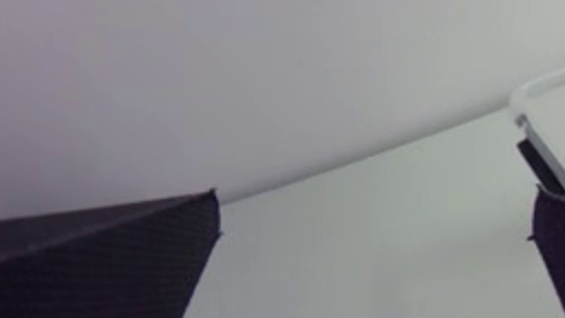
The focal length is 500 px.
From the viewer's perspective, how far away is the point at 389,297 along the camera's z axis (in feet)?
1.625

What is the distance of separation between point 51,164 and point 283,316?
1.500 ft

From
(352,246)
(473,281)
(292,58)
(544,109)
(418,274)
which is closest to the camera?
(544,109)

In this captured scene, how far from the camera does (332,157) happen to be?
0.726 metres

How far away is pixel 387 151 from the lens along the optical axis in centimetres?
70.9

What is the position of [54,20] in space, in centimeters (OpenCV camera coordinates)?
(-32.0, -17.3, 61.9)

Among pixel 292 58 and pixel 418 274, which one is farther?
pixel 292 58

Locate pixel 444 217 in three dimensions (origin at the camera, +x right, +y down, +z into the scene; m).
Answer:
(0.181, 0.070, 0.546)

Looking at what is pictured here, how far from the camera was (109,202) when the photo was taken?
791 mm

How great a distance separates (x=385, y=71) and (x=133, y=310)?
0.607 meters

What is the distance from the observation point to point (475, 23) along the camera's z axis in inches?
23.77

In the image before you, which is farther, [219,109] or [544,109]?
[219,109]

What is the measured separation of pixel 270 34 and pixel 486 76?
0.997 feet

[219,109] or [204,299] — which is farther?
[219,109]

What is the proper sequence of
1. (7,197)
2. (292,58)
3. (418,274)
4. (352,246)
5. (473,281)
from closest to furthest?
(473,281) < (418,274) < (352,246) < (292,58) < (7,197)

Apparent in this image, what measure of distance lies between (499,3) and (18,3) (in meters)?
0.659

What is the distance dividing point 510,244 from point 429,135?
25.7 centimetres

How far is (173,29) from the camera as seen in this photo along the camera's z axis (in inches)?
24.43

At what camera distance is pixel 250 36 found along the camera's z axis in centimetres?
62.3

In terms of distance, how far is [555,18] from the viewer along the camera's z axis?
1.944 feet

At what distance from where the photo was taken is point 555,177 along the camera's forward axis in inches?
11.81

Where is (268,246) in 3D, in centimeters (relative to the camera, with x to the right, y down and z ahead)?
(-2.1, 11.4, 65.0)

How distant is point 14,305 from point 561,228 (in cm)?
9.3
